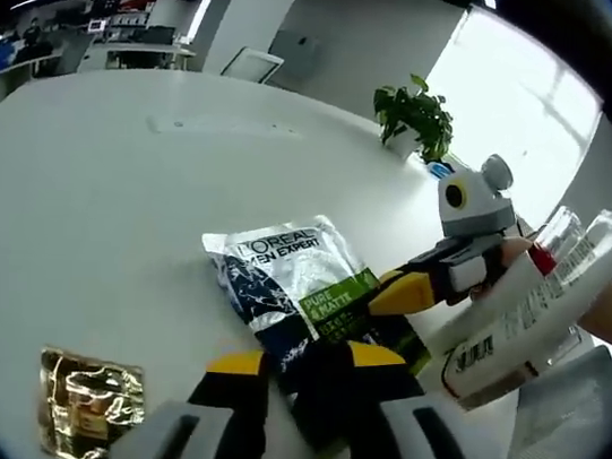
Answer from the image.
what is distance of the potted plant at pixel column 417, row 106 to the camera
727 millimeters
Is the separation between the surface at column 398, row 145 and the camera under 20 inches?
No
